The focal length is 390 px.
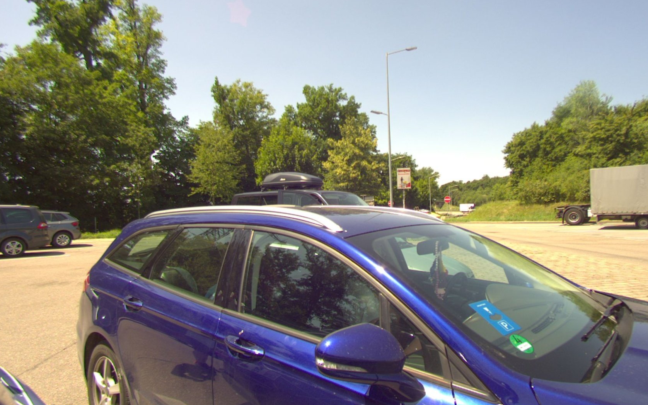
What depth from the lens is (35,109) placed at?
2678 centimetres

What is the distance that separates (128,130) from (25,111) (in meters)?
7.74

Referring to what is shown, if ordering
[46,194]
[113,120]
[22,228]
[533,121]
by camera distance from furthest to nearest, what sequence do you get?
[533,121], [113,120], [46,194], [22,228]

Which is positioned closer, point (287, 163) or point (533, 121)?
point (287, 163)

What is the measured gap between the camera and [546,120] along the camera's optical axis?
4883cm

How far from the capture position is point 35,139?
83.2 ft

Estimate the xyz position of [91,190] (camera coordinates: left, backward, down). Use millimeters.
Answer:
(17075, -28764, -881)

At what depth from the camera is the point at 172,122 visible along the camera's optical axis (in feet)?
143

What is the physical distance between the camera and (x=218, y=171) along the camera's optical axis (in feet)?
106

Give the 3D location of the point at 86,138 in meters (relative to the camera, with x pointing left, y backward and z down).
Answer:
(15.55, -25.61, -4.04)

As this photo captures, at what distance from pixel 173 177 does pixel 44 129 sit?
18922 millimetres

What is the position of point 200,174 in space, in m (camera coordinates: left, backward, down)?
(10.44, -32.86, -2.28)

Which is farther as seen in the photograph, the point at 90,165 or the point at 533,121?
the point at 533,121

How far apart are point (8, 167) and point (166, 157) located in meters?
16.3

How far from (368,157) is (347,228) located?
22.3 meters

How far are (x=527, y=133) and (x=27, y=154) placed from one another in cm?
4900

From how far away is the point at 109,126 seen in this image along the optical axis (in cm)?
2953

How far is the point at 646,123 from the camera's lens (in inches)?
1381

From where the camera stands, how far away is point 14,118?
2663 centimetres

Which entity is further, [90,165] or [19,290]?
[90,165]

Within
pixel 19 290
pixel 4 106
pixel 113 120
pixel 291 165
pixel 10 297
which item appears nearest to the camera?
pixel 10 297

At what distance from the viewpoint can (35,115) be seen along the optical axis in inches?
957

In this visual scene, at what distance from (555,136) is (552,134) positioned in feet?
1.48
